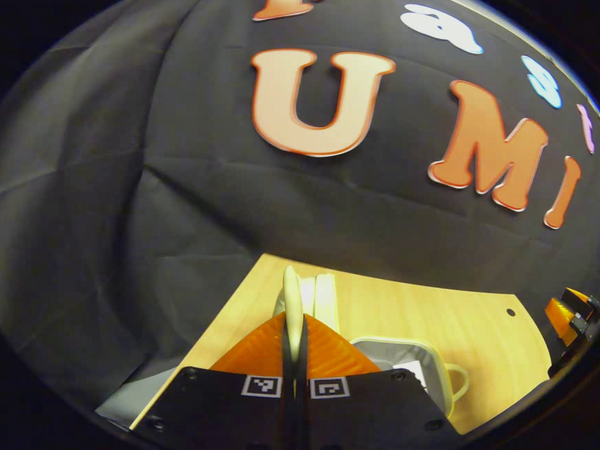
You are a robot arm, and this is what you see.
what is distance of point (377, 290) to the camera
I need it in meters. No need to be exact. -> 0.68 meters from the camera.
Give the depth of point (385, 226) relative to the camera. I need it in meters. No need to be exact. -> Roughly 0.61 meters from the viewpoint.
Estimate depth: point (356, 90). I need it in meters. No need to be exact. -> Point (356, 90) sits about 0.43 meters away.
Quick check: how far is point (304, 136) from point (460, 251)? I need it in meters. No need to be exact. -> ~0.63 meters
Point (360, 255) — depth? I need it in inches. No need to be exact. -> It's roughly 27 inches from the lens.
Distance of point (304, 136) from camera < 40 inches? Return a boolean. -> true
